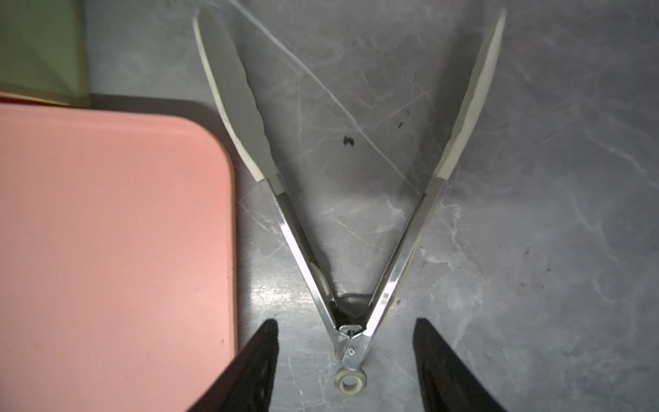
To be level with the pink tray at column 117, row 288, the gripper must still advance 63 mm.
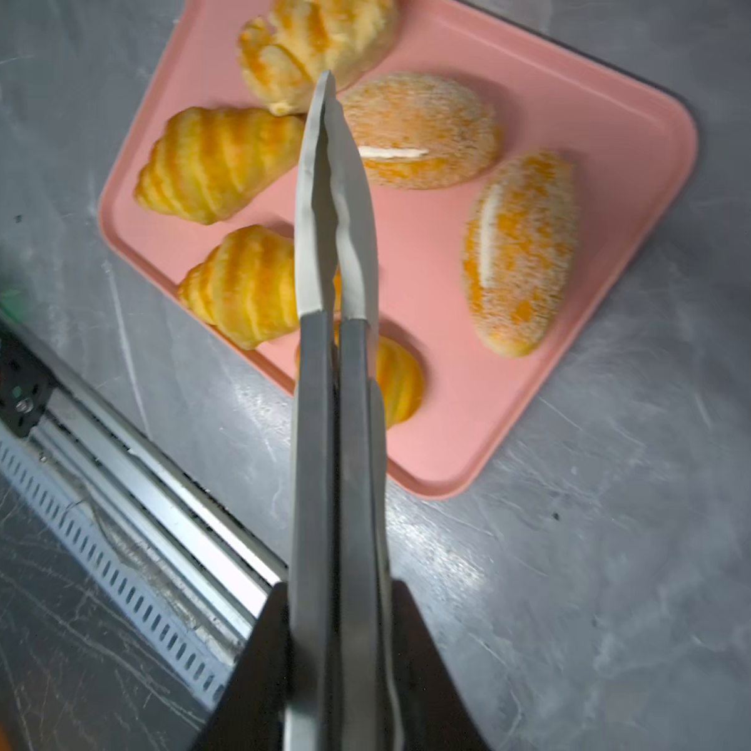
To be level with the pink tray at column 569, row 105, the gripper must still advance 239 mm.
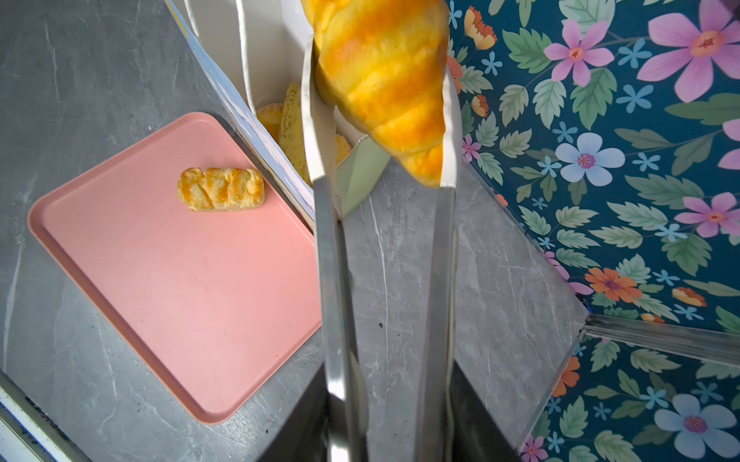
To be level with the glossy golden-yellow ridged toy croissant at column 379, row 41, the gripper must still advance 56 mm.
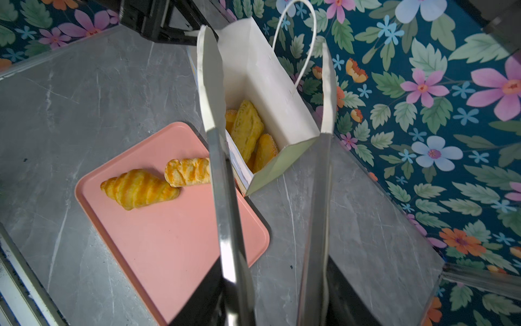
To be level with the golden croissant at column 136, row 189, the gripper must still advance 253 mm.
